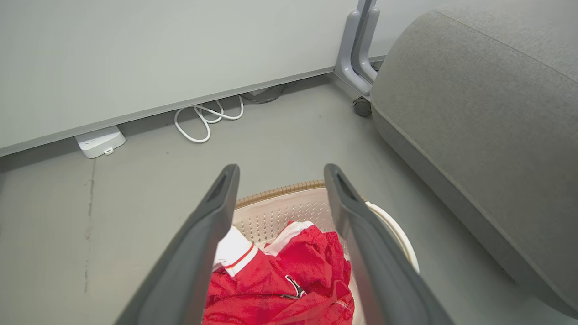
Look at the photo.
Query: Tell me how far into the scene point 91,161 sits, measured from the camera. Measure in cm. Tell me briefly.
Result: 52.0 centimetres from the camera.
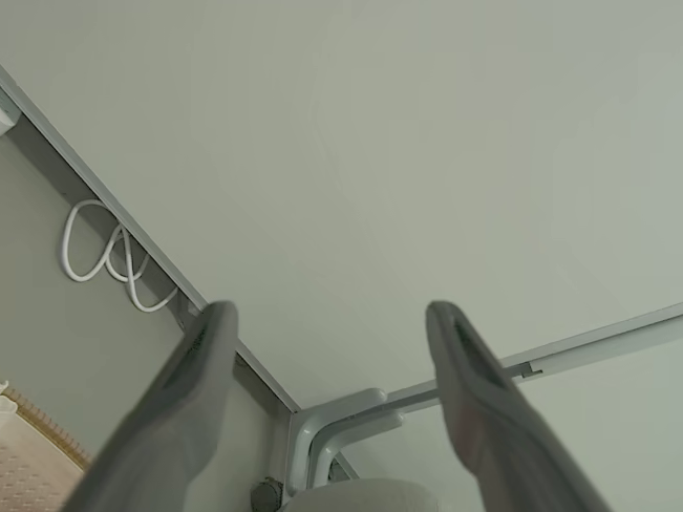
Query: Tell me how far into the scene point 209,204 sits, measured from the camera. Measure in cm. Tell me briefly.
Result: 70.4 centimetres from the camera.
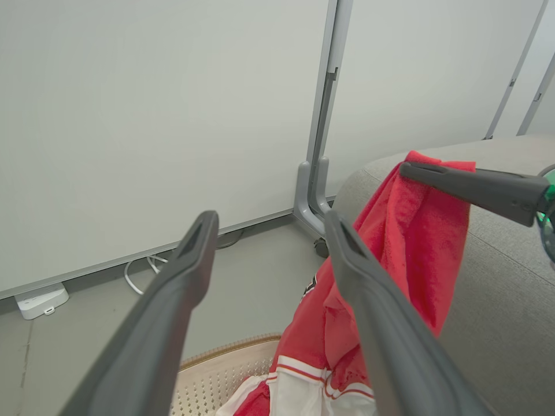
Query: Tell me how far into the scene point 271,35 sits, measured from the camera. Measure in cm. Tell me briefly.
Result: 59.9 centimetres from the camera.
